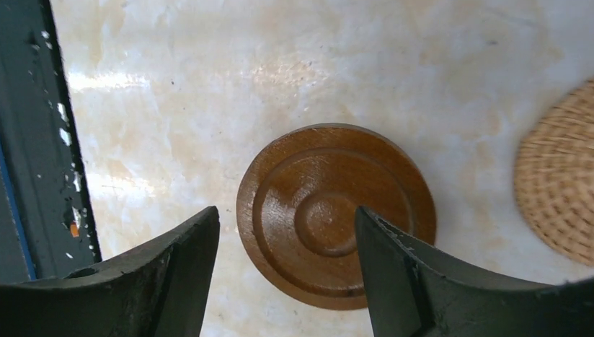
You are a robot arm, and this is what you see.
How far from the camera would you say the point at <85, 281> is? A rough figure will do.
Maybe 64 mm.
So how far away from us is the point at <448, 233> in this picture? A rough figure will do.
About 168 mm from the camera.
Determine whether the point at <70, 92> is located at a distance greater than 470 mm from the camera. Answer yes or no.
No
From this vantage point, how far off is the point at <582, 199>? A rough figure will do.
Depth: 144 mm.
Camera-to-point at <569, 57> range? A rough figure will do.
I'd say 135 mm.
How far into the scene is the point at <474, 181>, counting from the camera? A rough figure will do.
It's about 158 mm away.
